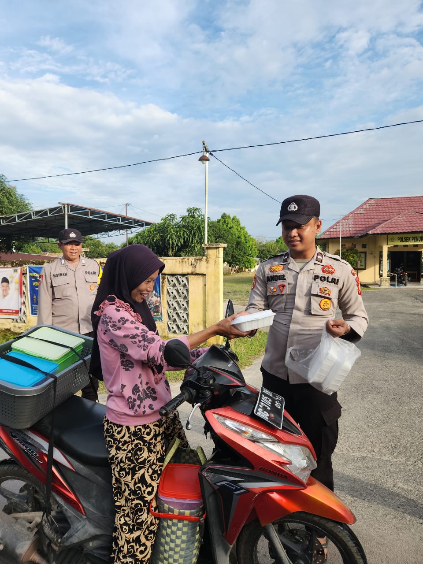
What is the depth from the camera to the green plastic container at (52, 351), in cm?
192.6
